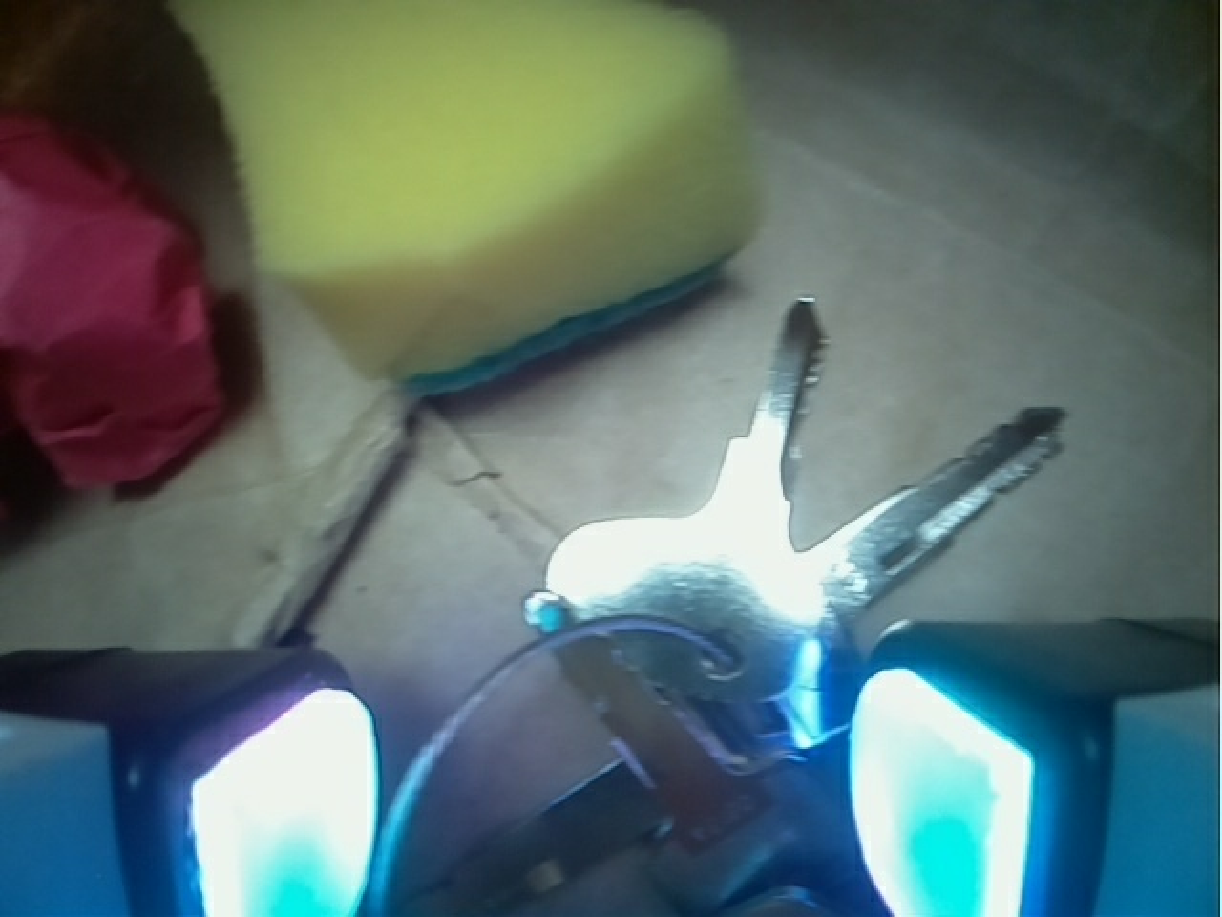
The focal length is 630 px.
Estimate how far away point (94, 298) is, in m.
0.06
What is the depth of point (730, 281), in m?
0.08
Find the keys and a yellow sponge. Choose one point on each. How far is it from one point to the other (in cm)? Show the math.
Keys: at (766, 553), depth ~ 7.8 cm
Yellow sponge: at (478, 172), depth ~ 5.3 cm
Gap across the image ~ 4.8 cm
Depth gap = 7.8 - 5.3 = 2.5 cm
Distance = sqrt(gap across the image**2 + depth gap**2) = sqrt(4.8**2 + 2.5**2) = 5.4 cm
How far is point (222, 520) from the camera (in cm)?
8.3
